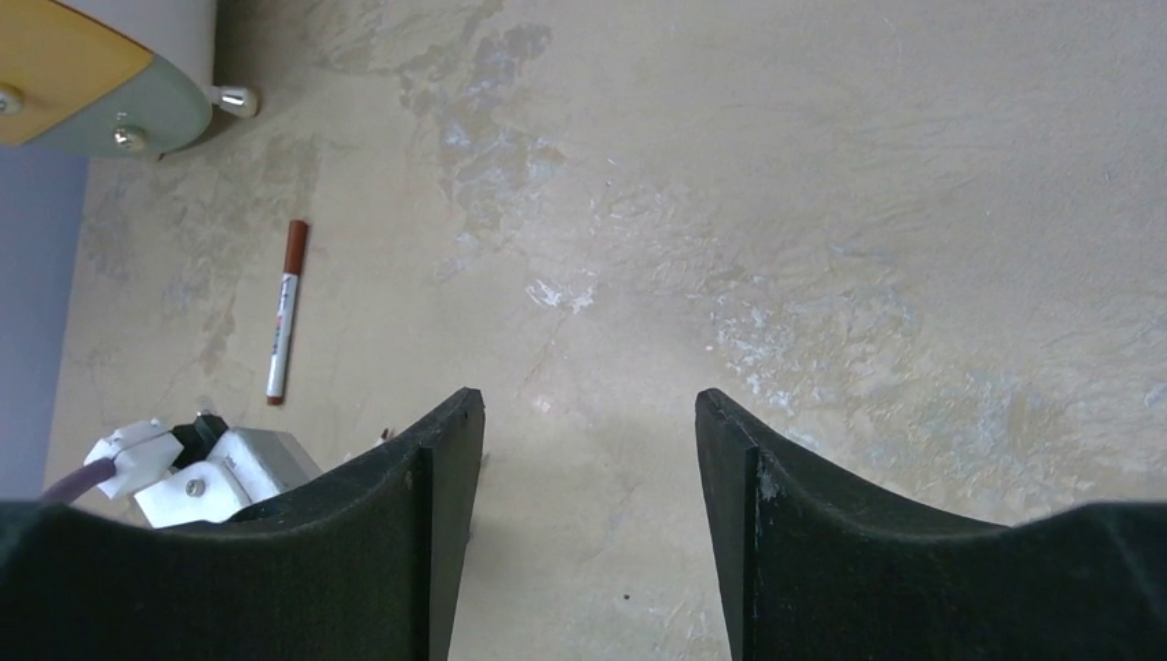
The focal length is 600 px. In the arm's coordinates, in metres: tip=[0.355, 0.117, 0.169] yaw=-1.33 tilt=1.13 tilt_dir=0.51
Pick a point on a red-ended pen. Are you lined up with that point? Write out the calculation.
Red-ended pen: at (297, 227)
Spot straight below the gripper: (750, 418)
Offset right in the picture ≈ -0.331 m
Offset up in the picture ≈ 0.148 m
Picture right, in the arm's axes = (cos(yaw), sin(yaw)) = (cos(-1.33), sin(-1.33)) = (0.238, -0.971)
Picture up, in the arm's axes = (-sin(yaw), cos(yaw)) = (0.971, 0.238)
Move = offset right * picture right + offset up * picture up = -0.331 * (0.238, -0.971) + 0.148 * (0.971, 0.238) = (0.065, 0.357) m
Goal = tip + move = (0.355, 0.117) + (0.065, 0.357) = (0.420, 0.474) m
Length of the move = sqrt(0.065^2 + 0.357^2) = 0.363 m
Lined up (within 0.02 m)? 0.363 >= 0.02, so no
